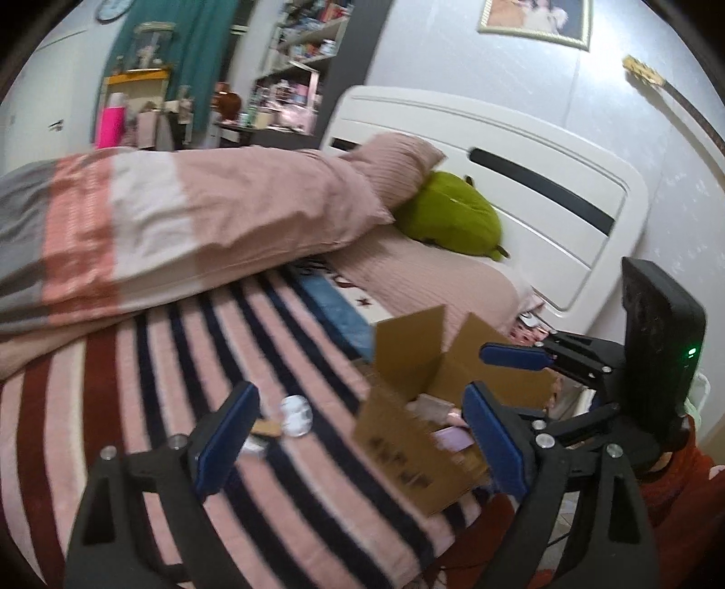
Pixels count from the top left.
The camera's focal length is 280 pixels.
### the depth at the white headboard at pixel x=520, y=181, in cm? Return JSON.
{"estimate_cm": 69.5}

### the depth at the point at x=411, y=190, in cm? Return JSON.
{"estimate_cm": 68.7}

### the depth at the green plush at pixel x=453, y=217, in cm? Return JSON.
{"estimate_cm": 69.9}

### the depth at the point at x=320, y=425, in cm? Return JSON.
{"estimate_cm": 34.8}

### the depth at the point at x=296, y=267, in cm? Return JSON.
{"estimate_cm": 66.8}

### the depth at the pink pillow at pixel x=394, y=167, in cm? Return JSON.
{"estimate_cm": 62.5}

